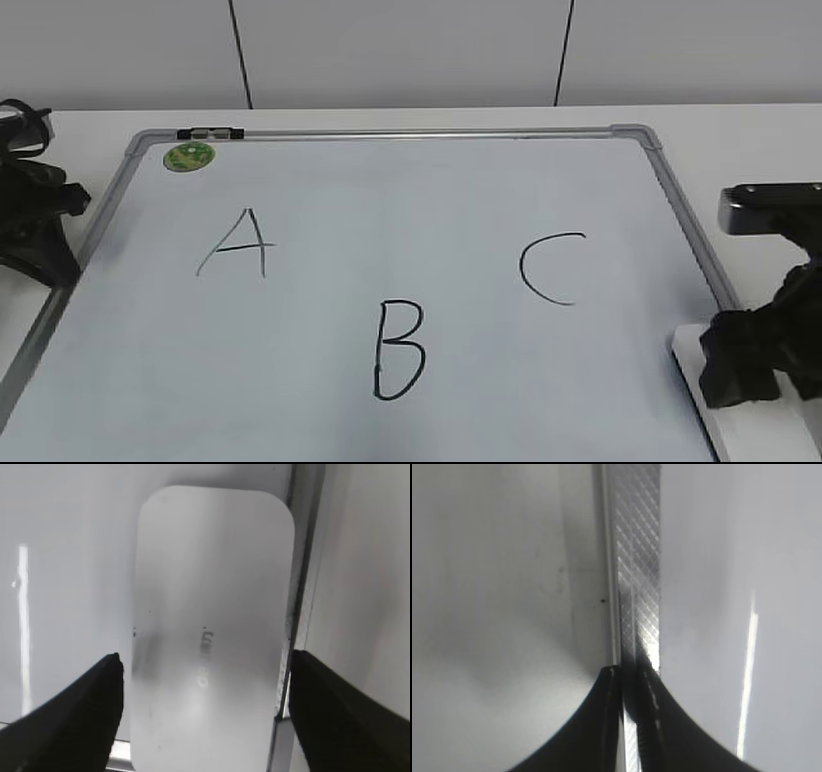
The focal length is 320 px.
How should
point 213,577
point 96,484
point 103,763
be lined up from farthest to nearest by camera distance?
point 96,484, point 213,577, point 103,763

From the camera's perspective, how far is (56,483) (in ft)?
0.515

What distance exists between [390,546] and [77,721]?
15.5 cm

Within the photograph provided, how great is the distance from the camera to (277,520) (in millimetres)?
126

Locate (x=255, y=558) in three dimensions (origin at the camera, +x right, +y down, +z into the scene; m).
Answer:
(0.021, -0.025, 0.130)

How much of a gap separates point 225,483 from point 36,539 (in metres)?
0.099

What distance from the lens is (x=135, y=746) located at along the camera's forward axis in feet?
0.475

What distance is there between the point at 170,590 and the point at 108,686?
0.048m

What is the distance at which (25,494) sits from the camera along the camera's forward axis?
0.524 feet

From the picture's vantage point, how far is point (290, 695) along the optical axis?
118 millimetres

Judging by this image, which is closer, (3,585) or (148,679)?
(148,679)

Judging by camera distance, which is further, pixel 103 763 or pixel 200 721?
pixel 200 721

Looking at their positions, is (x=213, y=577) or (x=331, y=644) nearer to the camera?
(x=213, y=577)

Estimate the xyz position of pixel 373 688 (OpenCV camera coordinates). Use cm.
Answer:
(8.8, 3.7, 16.9)

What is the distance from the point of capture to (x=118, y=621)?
16.8cm

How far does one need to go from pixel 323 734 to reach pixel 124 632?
11.0 centimetres

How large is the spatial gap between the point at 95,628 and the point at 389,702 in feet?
0.521

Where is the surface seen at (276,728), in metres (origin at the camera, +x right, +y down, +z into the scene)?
(0.036, 0.055, 0.163)

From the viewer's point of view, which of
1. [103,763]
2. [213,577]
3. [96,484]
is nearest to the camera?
[103,763]

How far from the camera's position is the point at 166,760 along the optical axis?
0.477ft

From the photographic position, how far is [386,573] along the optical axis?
158 millimetres

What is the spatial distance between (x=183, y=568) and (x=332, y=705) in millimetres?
77

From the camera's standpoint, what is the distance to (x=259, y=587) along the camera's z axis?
0.432 feet
